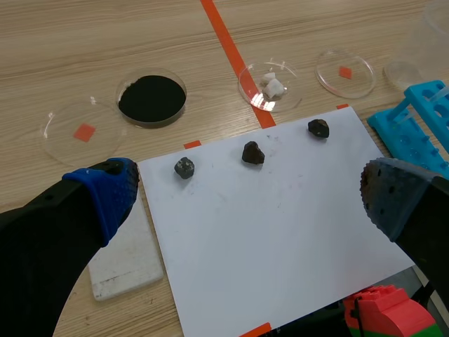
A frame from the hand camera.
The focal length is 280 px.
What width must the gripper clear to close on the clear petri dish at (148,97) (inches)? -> 3.5 in
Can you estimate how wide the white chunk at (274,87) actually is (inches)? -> 0.9 in
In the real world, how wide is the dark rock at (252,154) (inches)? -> 1.0 in
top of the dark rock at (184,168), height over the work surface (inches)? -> 0.7 in
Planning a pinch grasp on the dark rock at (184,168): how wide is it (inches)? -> 0.8 in
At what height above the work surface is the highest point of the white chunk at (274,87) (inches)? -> 0.7 in
